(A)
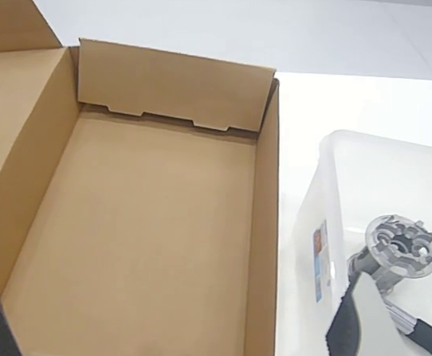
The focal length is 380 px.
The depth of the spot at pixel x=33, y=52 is 38.6 cm.
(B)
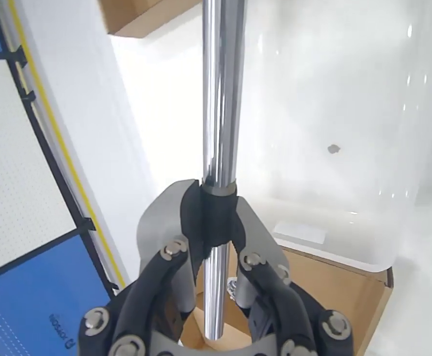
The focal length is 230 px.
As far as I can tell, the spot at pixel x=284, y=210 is 35.2 cm from the camera.
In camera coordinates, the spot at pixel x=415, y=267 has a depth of 28.5 cm.
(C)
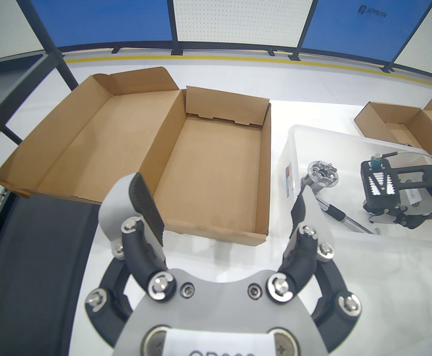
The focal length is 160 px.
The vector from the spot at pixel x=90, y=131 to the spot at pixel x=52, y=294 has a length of 31.1 cm.
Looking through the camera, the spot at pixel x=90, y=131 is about 34.7 cm away.
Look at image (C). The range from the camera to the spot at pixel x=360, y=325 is 21.8 cm.
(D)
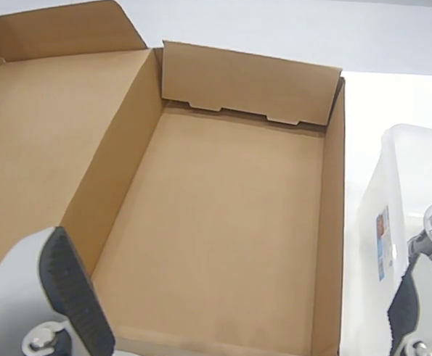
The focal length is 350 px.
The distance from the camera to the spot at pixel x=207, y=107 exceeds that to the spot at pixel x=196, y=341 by 21.0 cm.
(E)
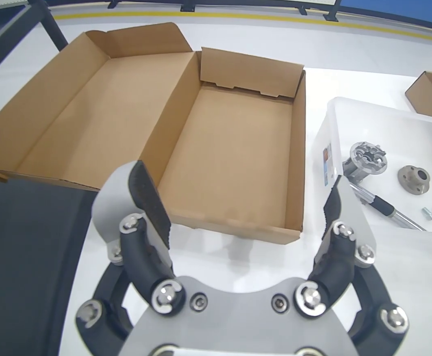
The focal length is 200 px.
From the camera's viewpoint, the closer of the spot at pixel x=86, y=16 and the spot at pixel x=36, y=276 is the spot at pixel x=36, y=276.
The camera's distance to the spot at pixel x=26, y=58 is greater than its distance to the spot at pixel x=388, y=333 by 124.4 cm.
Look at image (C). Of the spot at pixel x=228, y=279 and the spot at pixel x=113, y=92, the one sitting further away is the spot at pixel x=113, y=92.
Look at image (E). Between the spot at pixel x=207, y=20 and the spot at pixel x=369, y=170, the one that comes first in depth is the spot at pixel x=369, y=170.
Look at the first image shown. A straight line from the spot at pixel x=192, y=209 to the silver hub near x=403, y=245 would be 17.9 cm long.
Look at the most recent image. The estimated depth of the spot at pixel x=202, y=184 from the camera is 31.1 cm.
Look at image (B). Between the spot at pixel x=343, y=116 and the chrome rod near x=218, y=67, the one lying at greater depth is the spot at pixel x=343, y=116.
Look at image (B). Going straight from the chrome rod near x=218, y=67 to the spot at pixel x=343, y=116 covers 23.3 cm.
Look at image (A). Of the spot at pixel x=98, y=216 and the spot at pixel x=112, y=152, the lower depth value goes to the spot at pixel x=98, y=216.
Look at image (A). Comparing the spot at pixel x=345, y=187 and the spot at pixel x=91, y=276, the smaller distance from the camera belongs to the spot at pixel x=91, y=276.
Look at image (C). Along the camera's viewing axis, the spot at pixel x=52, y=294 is 22.5 cm out.
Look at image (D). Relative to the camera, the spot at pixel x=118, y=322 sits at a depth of 27.7 cm.
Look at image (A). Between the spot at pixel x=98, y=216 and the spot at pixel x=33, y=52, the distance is 18.4 cm.
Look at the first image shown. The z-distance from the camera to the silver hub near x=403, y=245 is 33.2 cm.
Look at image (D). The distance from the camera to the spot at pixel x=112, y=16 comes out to 38.8 cm.
